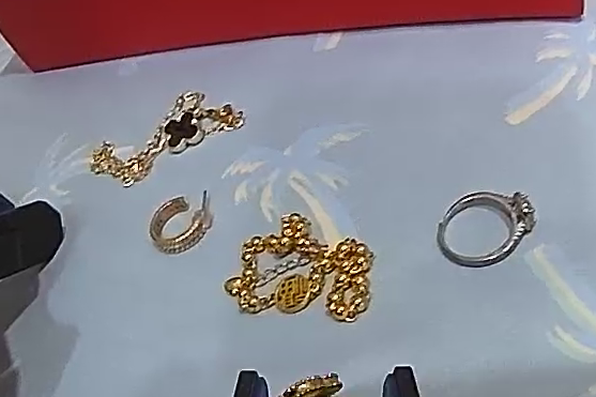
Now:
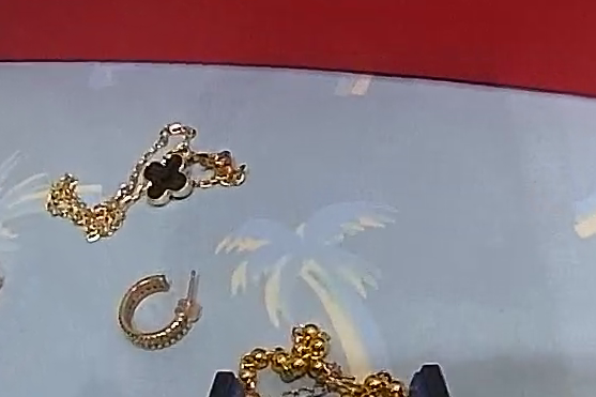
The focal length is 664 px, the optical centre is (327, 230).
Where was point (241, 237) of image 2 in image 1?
[242, 163]
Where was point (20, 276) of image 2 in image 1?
[74, 221]
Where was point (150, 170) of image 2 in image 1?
[169, 127]
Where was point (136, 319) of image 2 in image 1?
[163, 233]
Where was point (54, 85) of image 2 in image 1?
[89, 80]
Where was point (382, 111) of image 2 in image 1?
[350, 57]
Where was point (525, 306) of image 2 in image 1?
[466, 180]
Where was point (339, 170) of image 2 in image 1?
[317, 105]
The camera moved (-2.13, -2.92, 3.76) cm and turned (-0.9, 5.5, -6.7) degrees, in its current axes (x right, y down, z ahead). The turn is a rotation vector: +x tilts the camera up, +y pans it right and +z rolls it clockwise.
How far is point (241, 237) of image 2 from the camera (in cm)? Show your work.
In image 1: (242, 163)
Lens distortion: small
Corrected for the turn = (242, 163) rotated by (0.9, -5.5, 6.7) degrees = (185, 138)
Shift in y = 138 − 237 = -99 px
Pixels from centre = 138 − 230 = -92 px
Depth = (focal length × move down − pixels from centre × move ahead) ÷ shift = (664 × (-2.92) − (-92) × 3.76) ÷ (-99) = (-1938.88 − (-345.92)) ÷ (-99) = -1592.96 ÷ (-99) = 16.1 cm
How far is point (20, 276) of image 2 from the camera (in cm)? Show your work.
In image 1: (74, 221)
Lens distortion: too large to triangulate
Estimated depth ≈ 16.0 cm
